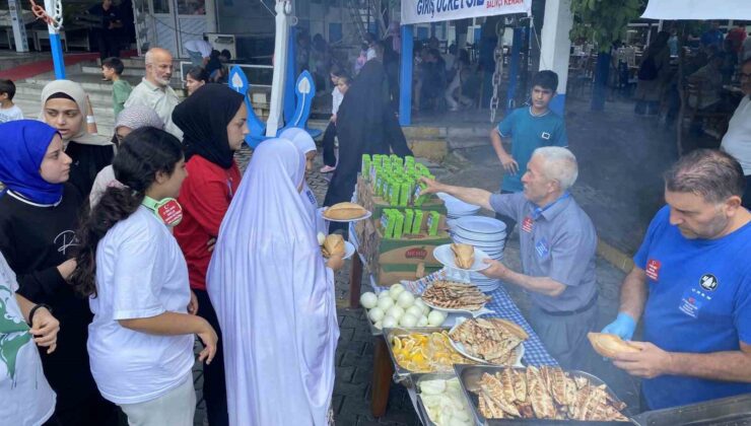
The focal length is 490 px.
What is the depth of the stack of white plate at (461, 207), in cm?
369.3
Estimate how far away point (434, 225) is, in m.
3.15
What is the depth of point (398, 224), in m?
3.06
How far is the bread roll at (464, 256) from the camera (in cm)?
265.8
